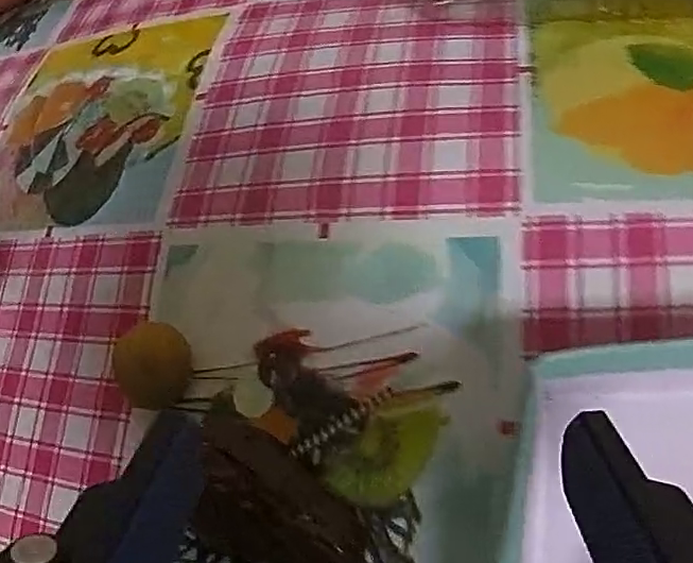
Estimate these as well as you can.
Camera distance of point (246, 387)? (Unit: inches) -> about 7.7 in
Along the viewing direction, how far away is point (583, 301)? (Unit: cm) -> about 17.3 cm
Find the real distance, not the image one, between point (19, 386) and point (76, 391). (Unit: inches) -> about 1.2 in
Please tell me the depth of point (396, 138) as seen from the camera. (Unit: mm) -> about 212 mm
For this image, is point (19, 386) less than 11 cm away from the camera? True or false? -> false
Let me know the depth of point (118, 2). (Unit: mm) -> about 318 mm
